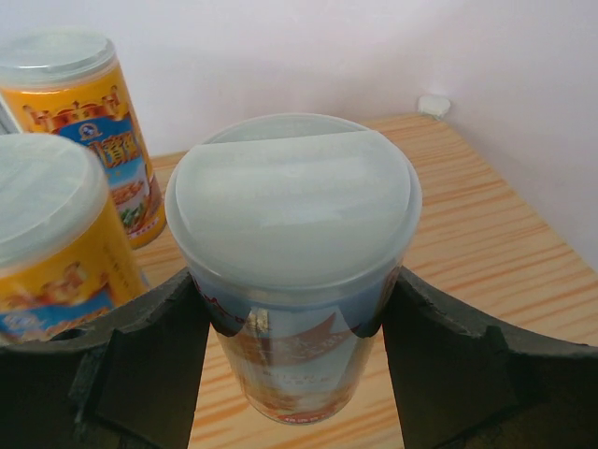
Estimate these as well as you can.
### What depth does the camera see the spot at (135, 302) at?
9.6 cm

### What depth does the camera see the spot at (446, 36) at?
38.2 cm

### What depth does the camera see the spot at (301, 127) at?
10.7 cm

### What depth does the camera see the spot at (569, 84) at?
37.9 cm

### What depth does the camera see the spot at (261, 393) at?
13.2 cm

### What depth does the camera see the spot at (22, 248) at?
11.3 cm

